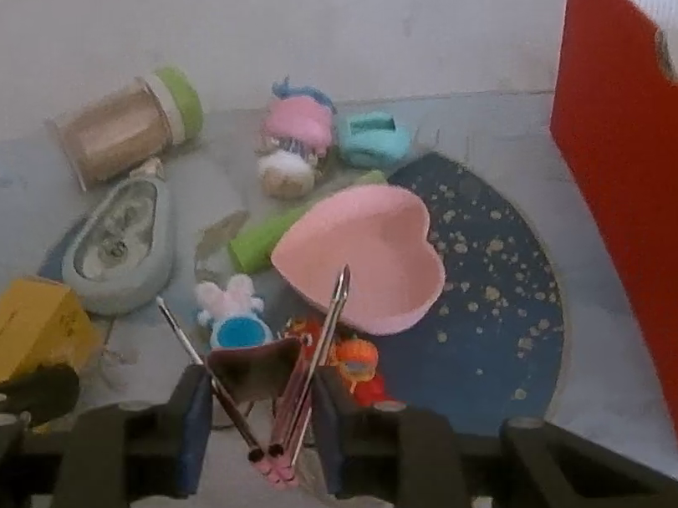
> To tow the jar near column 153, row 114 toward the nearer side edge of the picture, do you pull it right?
No.
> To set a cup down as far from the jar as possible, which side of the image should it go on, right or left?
Right.
